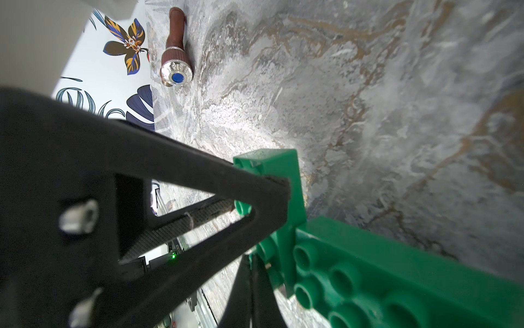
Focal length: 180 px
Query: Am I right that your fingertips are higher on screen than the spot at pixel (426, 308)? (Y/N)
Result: Y
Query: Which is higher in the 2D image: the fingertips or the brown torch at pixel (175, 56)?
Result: the brown torch at pixel (175, 56)
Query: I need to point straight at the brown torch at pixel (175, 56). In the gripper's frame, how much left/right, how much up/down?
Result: 9.5 centimetres to the left, 9.3 centimetres up
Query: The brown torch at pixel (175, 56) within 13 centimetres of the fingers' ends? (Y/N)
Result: N
